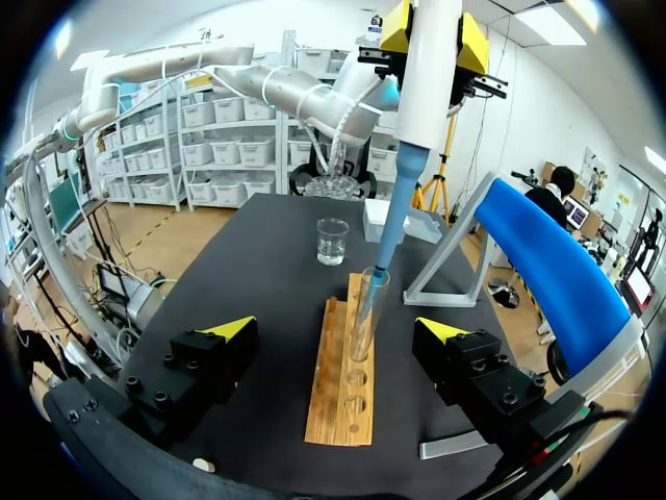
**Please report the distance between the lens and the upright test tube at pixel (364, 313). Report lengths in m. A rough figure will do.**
0.17 meters

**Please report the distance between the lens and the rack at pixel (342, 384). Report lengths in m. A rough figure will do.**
0.19 meters

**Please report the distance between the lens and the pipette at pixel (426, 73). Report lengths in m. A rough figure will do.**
0.07 meters

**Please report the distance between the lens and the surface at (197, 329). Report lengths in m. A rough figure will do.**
0.30 meters

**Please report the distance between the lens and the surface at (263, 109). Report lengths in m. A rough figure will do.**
1.54 meters

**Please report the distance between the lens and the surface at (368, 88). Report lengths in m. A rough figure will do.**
0.25 meters

